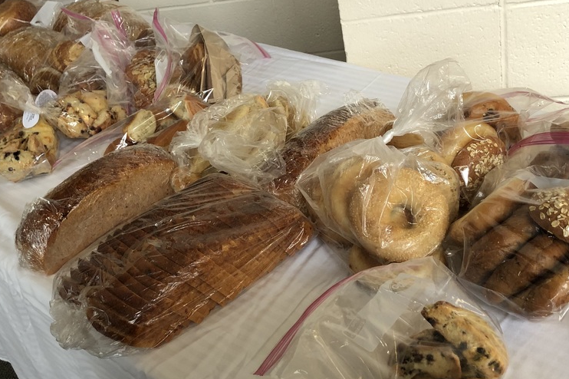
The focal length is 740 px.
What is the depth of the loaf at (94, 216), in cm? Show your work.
Edge pixels: (19, 254), (168, 152)
True span ≈ 28.6 cm
Span in pixels = sqrt((168 - 19)^2 + (254 - 152)^2) = 181 px
Distance = focal length * true span / span in pixels = 740 * 28.6 / 181 = 116.9 cm
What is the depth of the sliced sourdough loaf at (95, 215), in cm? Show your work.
Edge pixels: (19, 257), (169, 153)
True span ≈ 28.9 cm
Span in pixels = sqrt((169 - 19)^2 + (257 - 153)^2) = 183 px
Distance = focal length * true span / span in pixels = 740 * 28.9 / 183 = 116.9 cm
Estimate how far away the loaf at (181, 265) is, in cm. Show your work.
Edge pixels: (58, 341), (286, 202)
True span ≈ 36.7 cm
Span in pixels = sqrt((286 - 58)^2 + (341 - 202)^2) = 267 px
Distance = focal length * true span / span in pixels = 740 * 36.7 / 267 = 101.7 cm
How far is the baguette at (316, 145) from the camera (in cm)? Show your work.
Edge pixels: (373, 99), (278, 198)
True span ≈ 21.3 cm
Span in pixels = sqrt((373 - 278)^2 + (198 - 99)^2) = 137 px
Distance = focal length * true span / span in pixels = 740 * 21.3 / 137 = 115.1 cm
